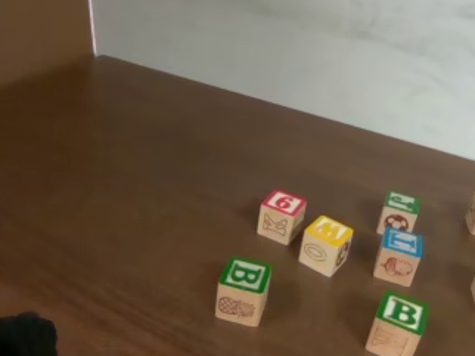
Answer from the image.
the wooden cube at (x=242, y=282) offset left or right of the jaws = 3.2 cm left
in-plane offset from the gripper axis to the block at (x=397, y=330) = 6.6 cm right, then 15.1 cm down
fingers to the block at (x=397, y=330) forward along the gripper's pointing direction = 15.3 cm
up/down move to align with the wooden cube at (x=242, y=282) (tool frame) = 13.2 cm down
